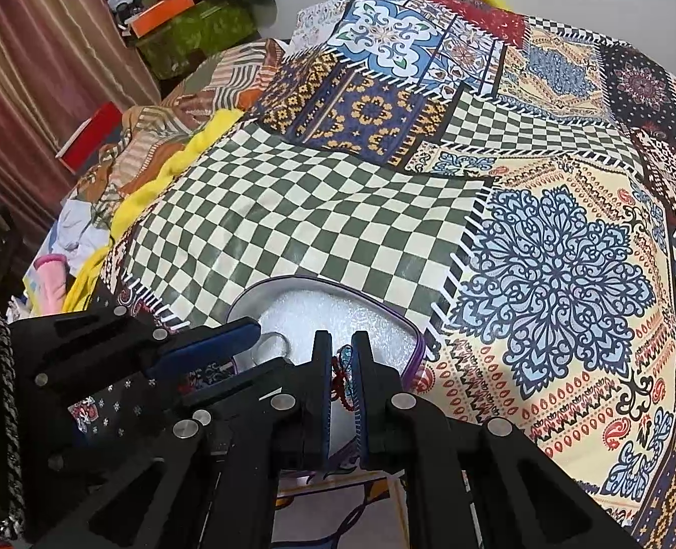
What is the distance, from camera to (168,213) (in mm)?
234

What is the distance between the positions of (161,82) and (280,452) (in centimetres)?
181.9

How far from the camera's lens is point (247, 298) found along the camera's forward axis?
16.4 centimetres

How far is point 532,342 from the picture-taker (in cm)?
13.5

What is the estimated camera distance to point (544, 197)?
0.558ft

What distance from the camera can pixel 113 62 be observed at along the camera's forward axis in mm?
972

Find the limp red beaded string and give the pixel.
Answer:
(339, 378)

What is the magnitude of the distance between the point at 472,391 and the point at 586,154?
211mm

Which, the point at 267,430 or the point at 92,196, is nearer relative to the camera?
the point at 267,430

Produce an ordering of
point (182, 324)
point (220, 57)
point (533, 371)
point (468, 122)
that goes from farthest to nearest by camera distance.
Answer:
point (220, 57) > point (468, 122) > point (182, 324) > point (533, 371)

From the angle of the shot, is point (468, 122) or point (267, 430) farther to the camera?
point (468, 122)

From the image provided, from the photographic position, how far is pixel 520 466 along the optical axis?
53 mm

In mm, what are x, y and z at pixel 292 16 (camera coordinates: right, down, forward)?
(-216, -1222, 1085)

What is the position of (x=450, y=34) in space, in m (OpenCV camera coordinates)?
(0.148, -0.311, 0.296)

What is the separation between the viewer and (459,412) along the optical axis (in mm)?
133

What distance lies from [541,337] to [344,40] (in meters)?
0.347

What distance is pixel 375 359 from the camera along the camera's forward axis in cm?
13.8

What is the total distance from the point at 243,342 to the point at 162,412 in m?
0.097
